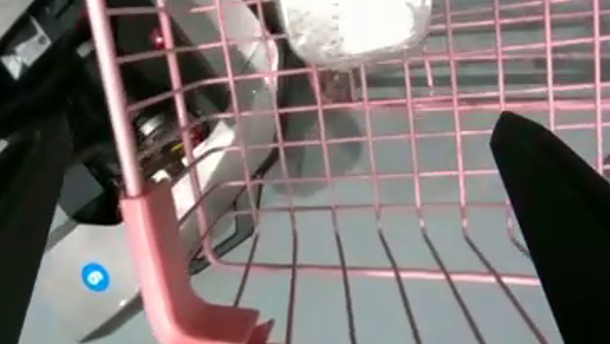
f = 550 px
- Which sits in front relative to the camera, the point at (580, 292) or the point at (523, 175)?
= point at (580, 292)
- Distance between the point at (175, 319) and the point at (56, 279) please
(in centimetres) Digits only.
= 72.1
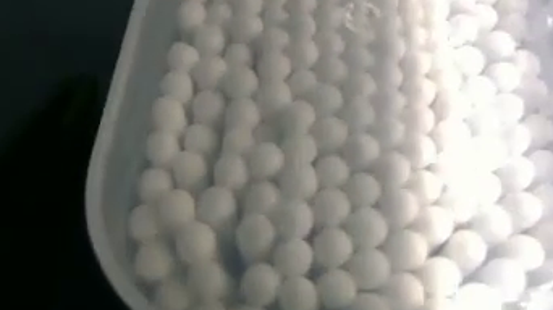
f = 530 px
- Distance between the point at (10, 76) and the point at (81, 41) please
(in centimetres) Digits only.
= 2.4
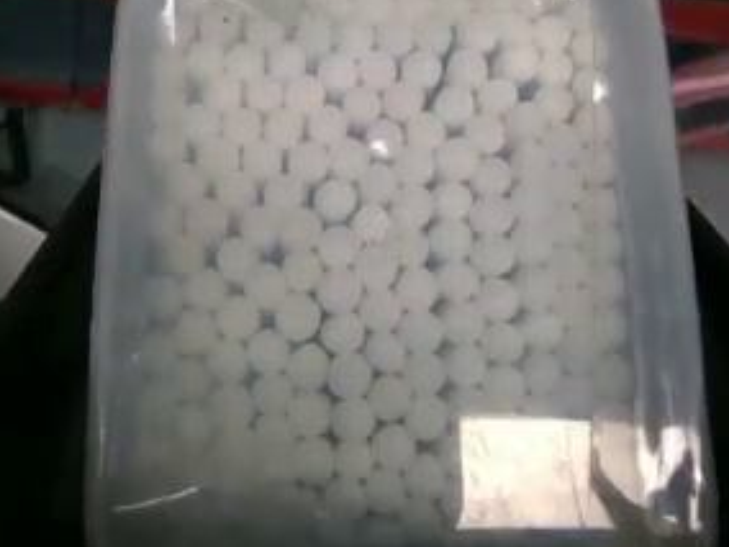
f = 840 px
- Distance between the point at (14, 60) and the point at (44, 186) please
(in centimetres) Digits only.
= 19.9
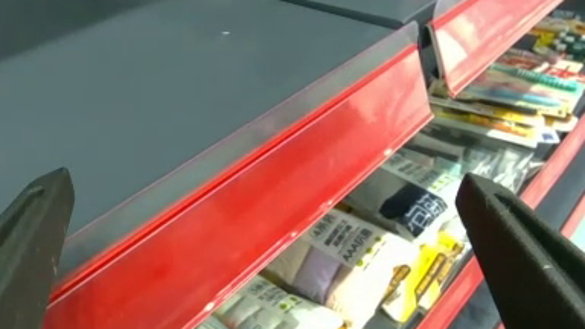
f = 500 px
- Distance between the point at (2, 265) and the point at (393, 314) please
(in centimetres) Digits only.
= 60.2
